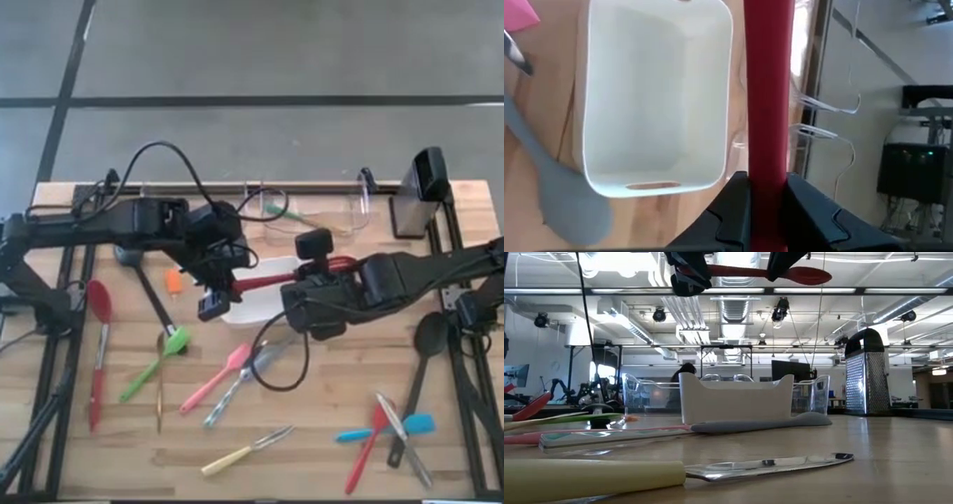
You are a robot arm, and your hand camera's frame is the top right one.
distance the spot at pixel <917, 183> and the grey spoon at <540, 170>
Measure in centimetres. About 271.4 cm.
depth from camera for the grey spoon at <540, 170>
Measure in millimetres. About 281 mm.
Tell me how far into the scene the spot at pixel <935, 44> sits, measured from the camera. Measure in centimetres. About 331.1 cm.
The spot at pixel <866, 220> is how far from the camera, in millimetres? About 2429 mm.
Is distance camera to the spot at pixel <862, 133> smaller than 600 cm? Yes.
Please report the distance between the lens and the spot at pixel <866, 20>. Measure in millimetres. About 2334 mm.
